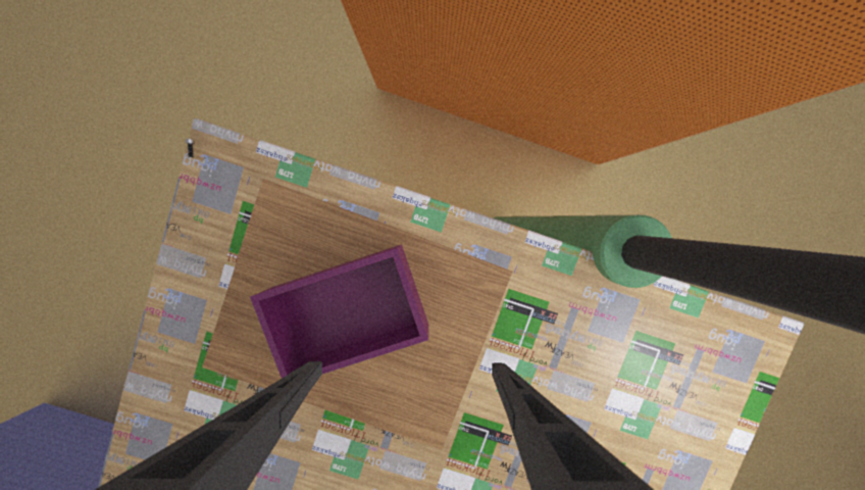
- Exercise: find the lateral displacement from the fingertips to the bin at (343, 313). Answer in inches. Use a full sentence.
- The left/right gap between the gripper fingers and the bin at (343, 313) measures 4.2 in left.
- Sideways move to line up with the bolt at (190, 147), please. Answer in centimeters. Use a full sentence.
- Measured left/right from the fingertips, the bolt at (190, 147) sits 28.5 cm left.
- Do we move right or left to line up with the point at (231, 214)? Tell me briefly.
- The point at (231, 214) lies to the gripper's left.
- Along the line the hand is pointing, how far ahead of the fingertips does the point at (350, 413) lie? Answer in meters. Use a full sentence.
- Measured along the approach axis, the fingertips are short of the point at (350, 413) by 0.287 m.
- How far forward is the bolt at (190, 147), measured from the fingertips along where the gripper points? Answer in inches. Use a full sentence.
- The forward distance from the fingertips along the approach axis to the bolt at (190, 147) is 10.8 in.
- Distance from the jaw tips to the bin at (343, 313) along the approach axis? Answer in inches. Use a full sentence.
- The along-axis distance from the fingertips to the bin at (343, 313) works out to 11.1 in.
